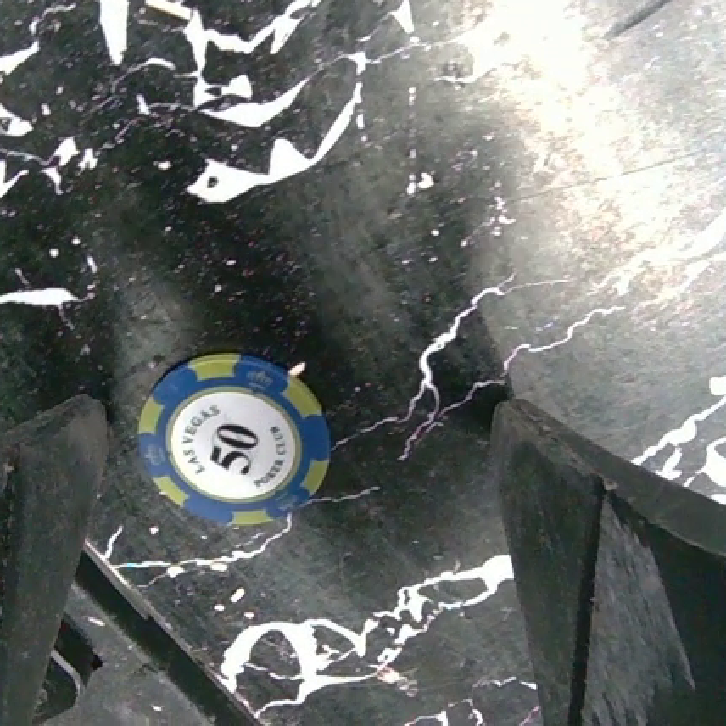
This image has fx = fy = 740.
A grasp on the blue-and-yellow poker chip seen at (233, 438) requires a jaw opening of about 4 cm.
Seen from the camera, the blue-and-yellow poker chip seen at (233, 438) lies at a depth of 15 cm.
